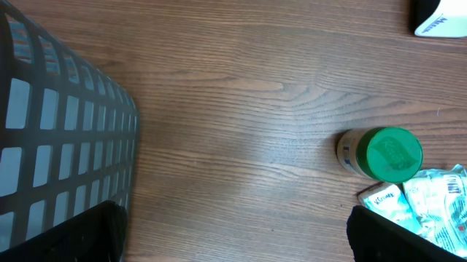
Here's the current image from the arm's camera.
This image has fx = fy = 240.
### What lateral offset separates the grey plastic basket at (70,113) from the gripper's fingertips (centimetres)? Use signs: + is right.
-12.0

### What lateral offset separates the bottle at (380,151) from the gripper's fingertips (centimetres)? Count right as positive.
16.8

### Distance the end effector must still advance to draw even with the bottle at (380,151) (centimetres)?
16.3

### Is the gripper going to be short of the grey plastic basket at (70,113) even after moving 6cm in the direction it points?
Yes

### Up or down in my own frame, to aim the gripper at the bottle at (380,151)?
down

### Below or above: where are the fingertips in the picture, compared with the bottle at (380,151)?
Below

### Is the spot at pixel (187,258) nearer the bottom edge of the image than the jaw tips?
Yes

